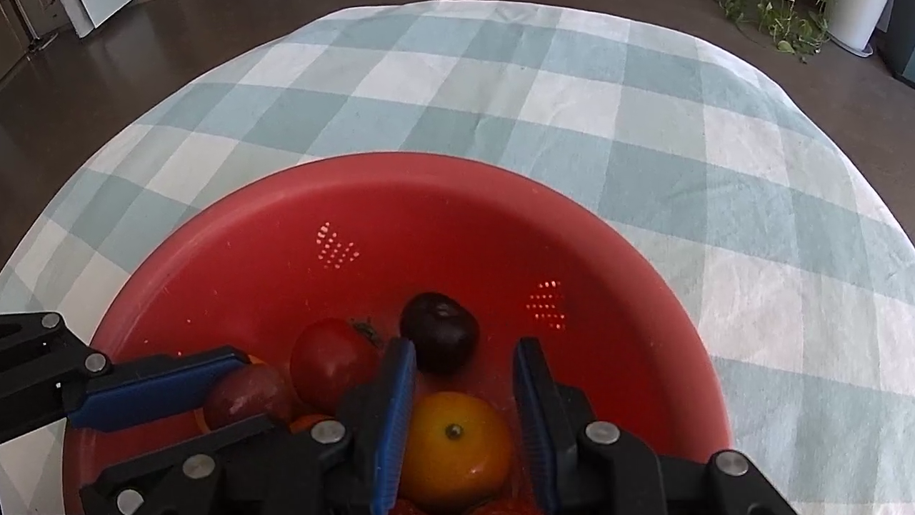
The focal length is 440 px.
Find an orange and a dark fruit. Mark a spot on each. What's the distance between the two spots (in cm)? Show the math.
Orange: pixel (458, 448), depth: about 10.8 cm
Dark fruit: pixel (442, 329), depth: about 14.1 cm
Gap in the image plane: about 2.7 cm
Depth gap = 14.1 - 10.8 = 3.3 cm
Total distance = sqrt(gap in the image plane^2 + depth gap^2) = sqrt(2.7^2 + 3.3^2) = 4.3 cm
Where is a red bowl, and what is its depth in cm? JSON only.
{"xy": [362, 232], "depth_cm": 15.4}
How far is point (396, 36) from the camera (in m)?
0.30
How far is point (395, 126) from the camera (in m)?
0.24
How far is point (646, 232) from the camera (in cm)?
18.4
